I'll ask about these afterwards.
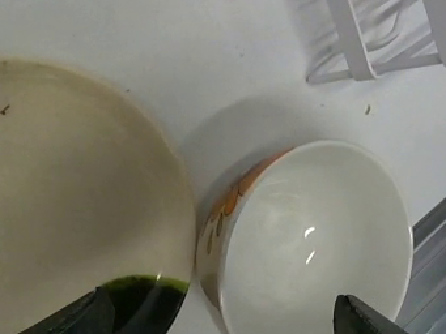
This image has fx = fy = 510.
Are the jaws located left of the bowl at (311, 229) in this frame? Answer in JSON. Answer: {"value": true}
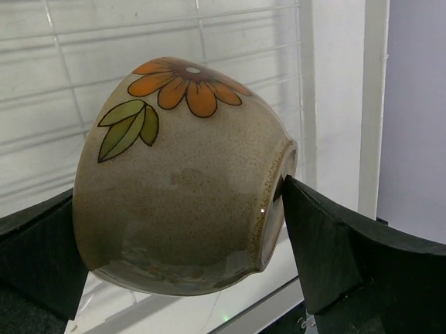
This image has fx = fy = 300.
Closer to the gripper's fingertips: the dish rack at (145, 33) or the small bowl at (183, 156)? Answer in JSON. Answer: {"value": "small bowl"}
